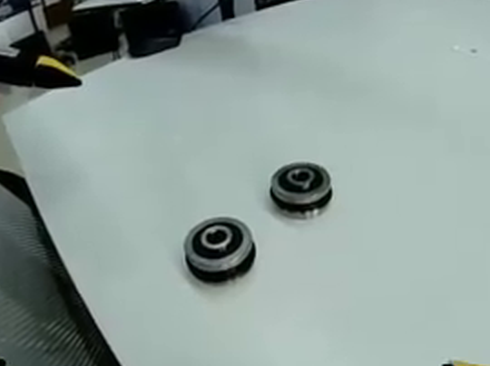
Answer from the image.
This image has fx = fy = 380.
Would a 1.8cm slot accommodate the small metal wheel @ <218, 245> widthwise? No
